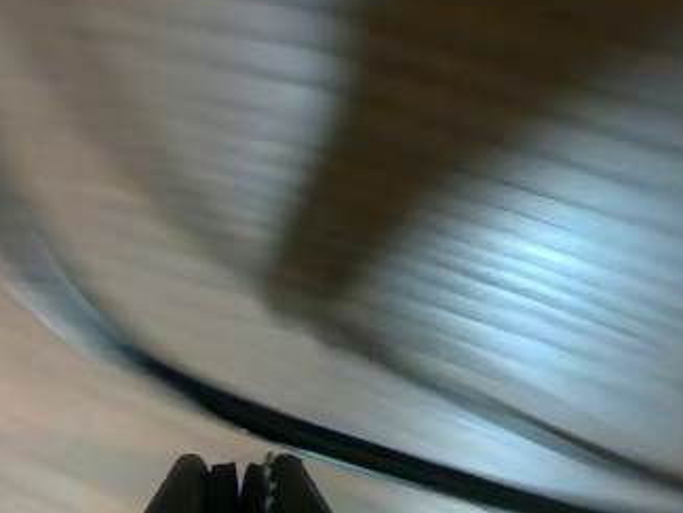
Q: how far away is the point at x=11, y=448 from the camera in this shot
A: 17.9 cm.
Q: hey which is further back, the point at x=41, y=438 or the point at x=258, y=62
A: The point at x=41, y=438.
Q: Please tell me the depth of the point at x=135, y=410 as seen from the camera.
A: 14.1 cm.
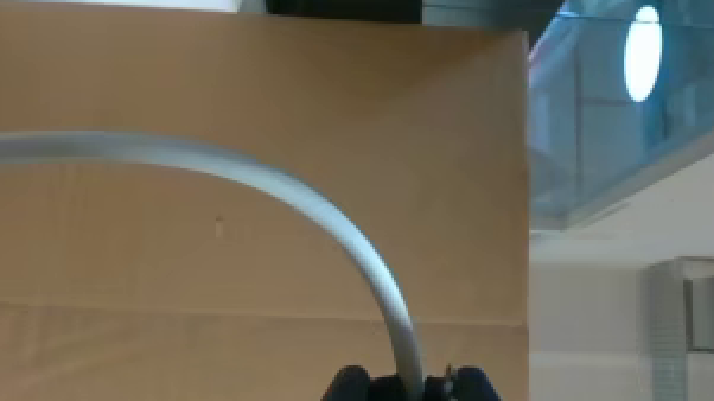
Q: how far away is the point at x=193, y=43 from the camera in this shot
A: 106.4 cm.
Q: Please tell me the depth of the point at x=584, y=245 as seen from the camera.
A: 312.9 cm.
